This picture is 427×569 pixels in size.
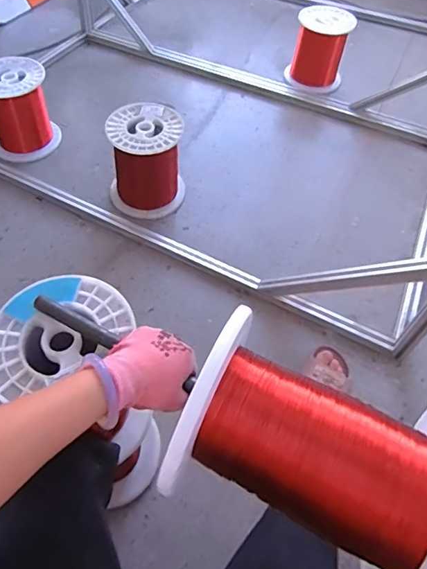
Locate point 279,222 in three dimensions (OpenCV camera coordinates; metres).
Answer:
(0.177, -0.172, 1.225)

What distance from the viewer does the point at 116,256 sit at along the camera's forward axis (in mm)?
1130

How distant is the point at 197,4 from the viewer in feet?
6.080

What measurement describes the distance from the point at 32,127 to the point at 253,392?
3.640 ft

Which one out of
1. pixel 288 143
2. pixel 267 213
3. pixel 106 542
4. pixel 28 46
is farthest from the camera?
pixel 28 46

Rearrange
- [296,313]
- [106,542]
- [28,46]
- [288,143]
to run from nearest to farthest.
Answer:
[106,542], [296,313], [288,143], [28,46]

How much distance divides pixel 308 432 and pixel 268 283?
2.100 ft

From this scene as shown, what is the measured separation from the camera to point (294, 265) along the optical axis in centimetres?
112.7

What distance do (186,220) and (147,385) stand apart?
31.20 inches

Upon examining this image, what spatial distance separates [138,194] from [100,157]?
24.5cm

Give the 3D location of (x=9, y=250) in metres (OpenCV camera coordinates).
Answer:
(-0.511, -0.087, 1.099)

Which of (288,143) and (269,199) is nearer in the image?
(269,199)

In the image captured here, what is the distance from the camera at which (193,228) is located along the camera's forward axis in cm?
119.1

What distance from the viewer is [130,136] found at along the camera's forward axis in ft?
3.419

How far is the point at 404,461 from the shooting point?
428 mm

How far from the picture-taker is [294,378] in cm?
47.6

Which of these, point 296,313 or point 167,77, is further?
point 167,77

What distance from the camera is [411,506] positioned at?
414 mm

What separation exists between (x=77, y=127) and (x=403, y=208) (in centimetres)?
100.8

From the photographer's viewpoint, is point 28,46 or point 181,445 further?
point 28,46

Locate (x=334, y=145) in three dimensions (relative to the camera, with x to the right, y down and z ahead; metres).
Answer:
(0.389, -0.451, 1.434)

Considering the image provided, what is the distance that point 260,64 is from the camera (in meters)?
1.640

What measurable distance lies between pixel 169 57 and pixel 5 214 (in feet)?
3.026
